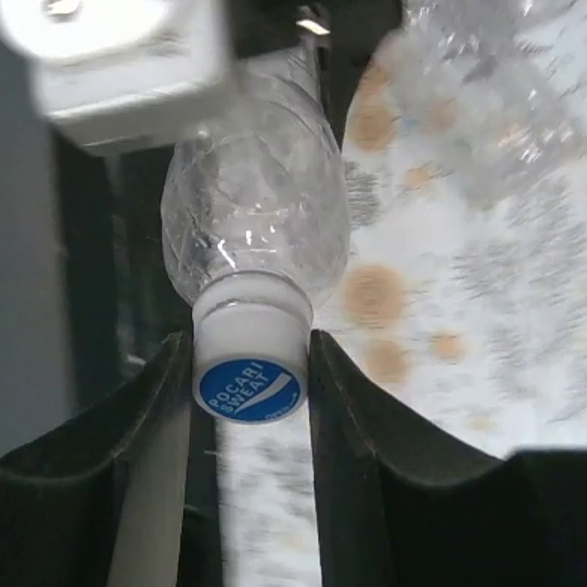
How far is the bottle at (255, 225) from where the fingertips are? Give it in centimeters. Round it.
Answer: 4 centimeters
